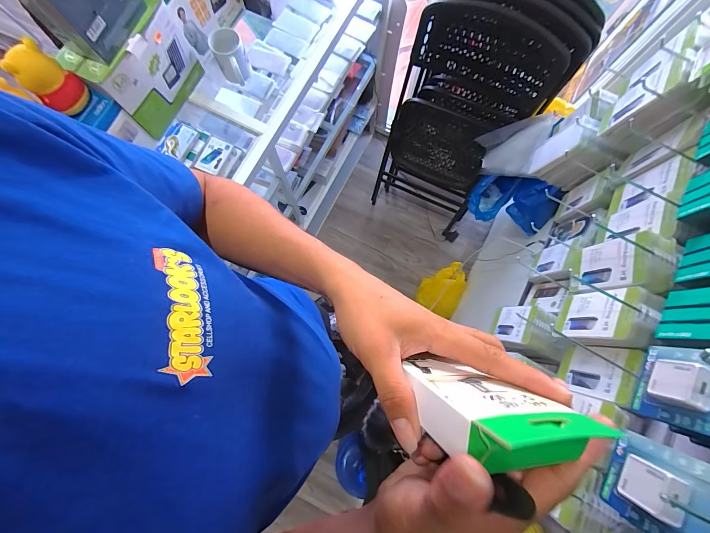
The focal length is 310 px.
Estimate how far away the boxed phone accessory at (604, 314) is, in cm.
54.3
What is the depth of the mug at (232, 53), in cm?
81.0
